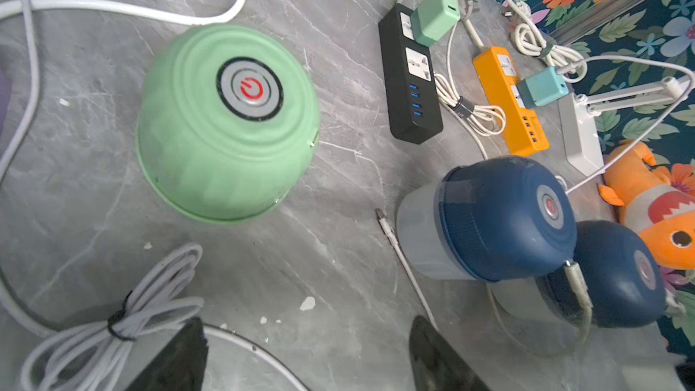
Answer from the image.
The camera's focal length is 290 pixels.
the black power strip at (414, 114) max extent: 0.163 m.
the mint green grinder distance to camera: 0.118 m.
the black power strip at (414, 114) span across: 0.058 m.
depth to the black power strip at (414, 114): 0.302 m.
depth of the teal adapter at (435, 17): 0.318 m.
